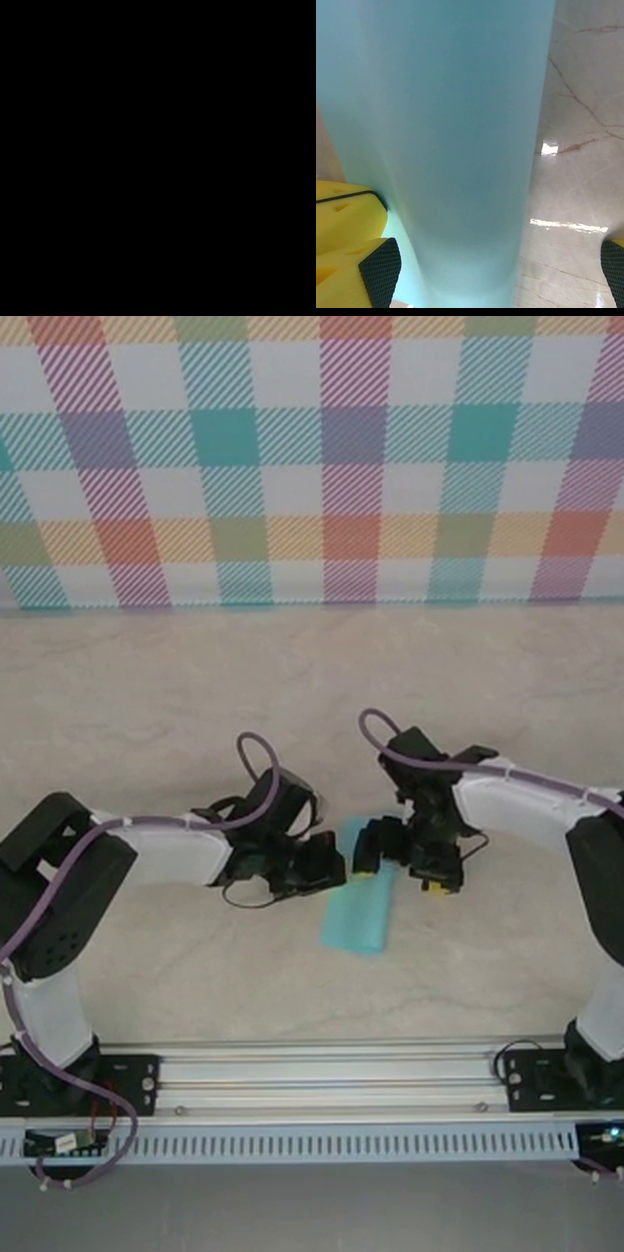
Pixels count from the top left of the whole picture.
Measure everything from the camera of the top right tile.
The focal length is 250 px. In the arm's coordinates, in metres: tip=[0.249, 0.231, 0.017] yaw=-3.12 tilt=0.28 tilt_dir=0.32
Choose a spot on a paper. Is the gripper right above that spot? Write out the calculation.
Paper: pixel (444, 128)
Where the gripper would land: (506, 238)
Error right in the picture ≈ -0.017 m
Error up in the picture ≈ 0.046 m
Picture right, in the arm's axes = (cos(yaw), sin(yaw)) = (cos(-3.12), sin(-3.12)) = (-1.000, -0.022)
Picture up, in the arm's axes = (-sin(yaw), cos(yaw)) = (0.022, -1.000)
Move = error right · picture right + error up · picture up = -0.017 · (-1.000, -0.022) + 0.046 · (0.022, -1.000) = (0.018, -0.046) m
New position = tip + move = (0.249, 0.231) + (0.018, -0.046) = (0.267, 0.185) m
Distance to move = √(0.018² + (-0.046)²) = 0.049 m
Lined up (within 0.02 m)? 0.049 ≥ 0.02, so no
